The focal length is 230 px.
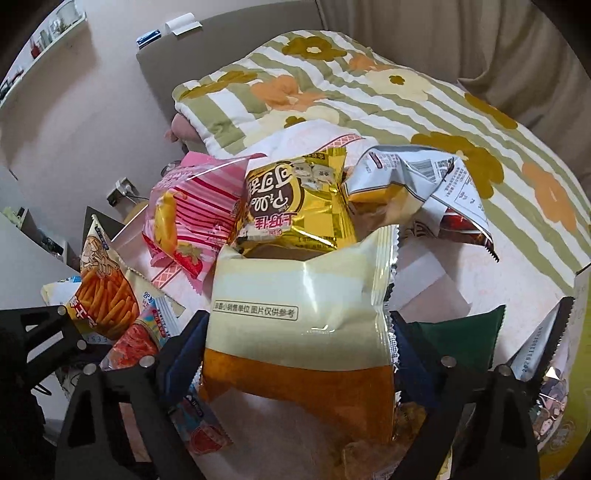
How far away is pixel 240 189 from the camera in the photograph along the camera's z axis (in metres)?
0.165

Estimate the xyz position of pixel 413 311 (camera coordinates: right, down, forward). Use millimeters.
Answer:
(61, 31, 101)

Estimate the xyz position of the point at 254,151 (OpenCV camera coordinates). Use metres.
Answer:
(-0.046, -0.114, 0.240)

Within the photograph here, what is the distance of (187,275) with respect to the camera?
147 millimetres

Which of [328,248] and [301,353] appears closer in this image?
[301,353]

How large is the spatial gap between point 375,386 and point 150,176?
1311 millimetres

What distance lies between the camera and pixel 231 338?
0.084 meters

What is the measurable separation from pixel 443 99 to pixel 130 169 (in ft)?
4.733

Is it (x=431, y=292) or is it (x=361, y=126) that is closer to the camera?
(x=431, y=292)

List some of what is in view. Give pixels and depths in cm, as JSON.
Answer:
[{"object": "gold bag", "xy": [295, 207], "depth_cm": 11.9}, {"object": "cream-and-orange bag", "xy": [299, 332], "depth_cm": 7.9}, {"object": "green pouch", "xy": [458, 340], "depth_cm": 9.1}]

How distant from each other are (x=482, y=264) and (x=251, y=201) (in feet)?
0.600

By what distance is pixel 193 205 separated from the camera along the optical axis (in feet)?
0.492

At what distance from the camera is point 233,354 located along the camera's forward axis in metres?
0.082

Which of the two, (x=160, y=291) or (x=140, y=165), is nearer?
(x=160, y=291)

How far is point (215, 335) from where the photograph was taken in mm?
87

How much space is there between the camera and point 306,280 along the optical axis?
84mm

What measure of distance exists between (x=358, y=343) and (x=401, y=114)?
691 millimetres

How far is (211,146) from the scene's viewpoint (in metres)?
0.548
